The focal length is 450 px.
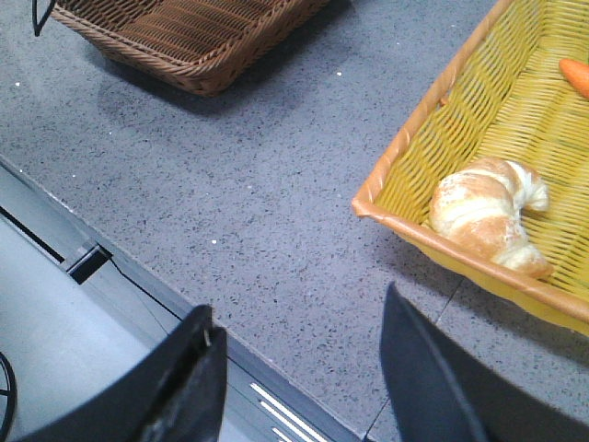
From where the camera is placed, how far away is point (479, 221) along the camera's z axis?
0.291 m

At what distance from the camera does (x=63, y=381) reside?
122.0cm

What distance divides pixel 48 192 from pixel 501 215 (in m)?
0.378

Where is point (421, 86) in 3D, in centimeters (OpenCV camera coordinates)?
(13.5, -12.9, 47.3)

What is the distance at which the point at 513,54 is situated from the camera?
1.465 ft

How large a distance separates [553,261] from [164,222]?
303 mm

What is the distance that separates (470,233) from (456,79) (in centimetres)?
16.3

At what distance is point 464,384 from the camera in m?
0.074

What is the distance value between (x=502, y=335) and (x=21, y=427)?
127.5 centimetres

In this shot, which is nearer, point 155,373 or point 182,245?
point 155,373

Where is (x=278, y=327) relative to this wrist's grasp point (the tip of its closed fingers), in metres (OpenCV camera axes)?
(-0.012, 0.052, 0.208)

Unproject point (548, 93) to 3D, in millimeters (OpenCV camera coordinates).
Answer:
(246, -112, 438)

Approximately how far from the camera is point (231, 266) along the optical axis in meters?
0.357

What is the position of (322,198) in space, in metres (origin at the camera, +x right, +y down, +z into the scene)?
(0.027, -0.010, 0.392)

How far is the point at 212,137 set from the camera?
1.471 ft

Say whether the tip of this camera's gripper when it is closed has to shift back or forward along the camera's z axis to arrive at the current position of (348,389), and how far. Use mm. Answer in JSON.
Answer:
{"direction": "forward", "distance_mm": 179}

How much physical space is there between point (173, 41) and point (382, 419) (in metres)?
0.454

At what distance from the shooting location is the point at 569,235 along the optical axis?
339 mm

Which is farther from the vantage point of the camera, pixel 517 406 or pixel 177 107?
pixel 177 107

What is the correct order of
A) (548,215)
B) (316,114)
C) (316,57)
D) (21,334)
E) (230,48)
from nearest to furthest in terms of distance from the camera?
1. (548,215)
2. (230,48)
3. (316,114)
4. (316,57)
5. (21,334)

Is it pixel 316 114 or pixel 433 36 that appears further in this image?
pixel 433 36

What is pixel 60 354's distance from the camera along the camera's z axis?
126.8 centimetres

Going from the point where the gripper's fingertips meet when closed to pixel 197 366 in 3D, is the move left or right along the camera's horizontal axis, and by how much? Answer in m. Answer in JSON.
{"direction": "left", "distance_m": 0.022}

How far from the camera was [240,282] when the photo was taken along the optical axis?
0.348m

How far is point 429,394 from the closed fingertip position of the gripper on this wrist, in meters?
0.042

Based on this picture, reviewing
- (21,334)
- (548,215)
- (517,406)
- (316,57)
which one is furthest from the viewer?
(21,334)

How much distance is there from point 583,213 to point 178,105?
386mm
